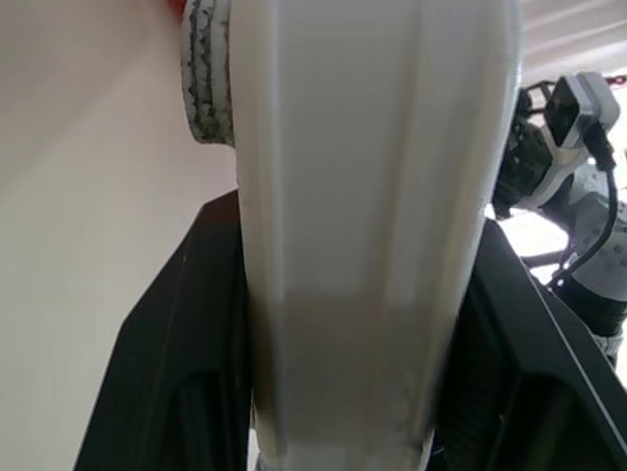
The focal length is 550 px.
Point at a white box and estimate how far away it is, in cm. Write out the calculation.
Position in the image: (371, 177)
Opposite edges: (239, 181), (493, 187)
Size in the image = √((493 - 239)² + (187 - 181)²) = 254 px
Physical size ≈ 2.6 cm
Distance = focal length × physical size / size in the image = 550 × 2.6 / 254 = 5.6 cm
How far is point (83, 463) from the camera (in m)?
0.052
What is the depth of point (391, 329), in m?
0.062
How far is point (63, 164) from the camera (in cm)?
17.1
